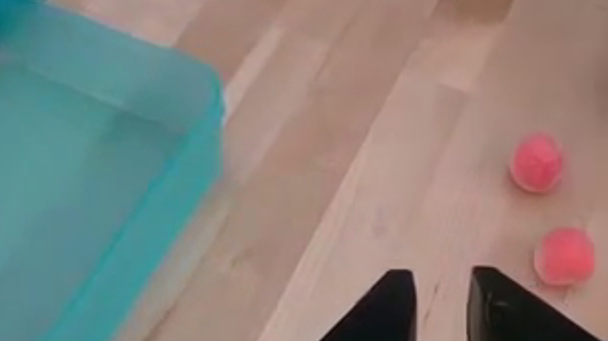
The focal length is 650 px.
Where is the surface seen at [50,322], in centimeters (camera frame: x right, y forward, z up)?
(-12.7, 33.9, -7.7)

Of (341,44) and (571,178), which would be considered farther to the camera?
(341,44)

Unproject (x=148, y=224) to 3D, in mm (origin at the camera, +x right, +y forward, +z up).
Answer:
(-74, 321, -26)

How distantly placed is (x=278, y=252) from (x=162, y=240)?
6.1cm

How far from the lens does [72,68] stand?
400mm

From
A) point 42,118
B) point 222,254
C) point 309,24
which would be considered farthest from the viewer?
point 309,24

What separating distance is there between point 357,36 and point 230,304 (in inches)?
7.79

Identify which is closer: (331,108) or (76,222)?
(76,222)

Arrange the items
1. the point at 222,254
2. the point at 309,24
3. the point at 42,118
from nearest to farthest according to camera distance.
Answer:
the point at 222,254 < the point at 42,118 < the point at 309,24

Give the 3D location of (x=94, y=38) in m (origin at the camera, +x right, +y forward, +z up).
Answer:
(-0.111, 0.362, 0.070)

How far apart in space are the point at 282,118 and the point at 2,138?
0.529 feet

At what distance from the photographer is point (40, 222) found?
368mm

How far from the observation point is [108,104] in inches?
15.98

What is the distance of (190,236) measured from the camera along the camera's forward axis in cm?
36.1

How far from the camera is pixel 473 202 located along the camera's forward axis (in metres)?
0.368

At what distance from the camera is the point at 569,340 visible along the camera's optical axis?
7.5 cm

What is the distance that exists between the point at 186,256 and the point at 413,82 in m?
0.178

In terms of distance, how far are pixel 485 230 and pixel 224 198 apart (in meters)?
0.149

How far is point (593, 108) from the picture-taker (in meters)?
0.399

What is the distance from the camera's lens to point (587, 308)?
0.332 metres

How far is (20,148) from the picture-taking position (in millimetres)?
392

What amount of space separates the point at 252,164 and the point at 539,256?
0.171m

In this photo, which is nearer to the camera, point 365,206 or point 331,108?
point 365,206
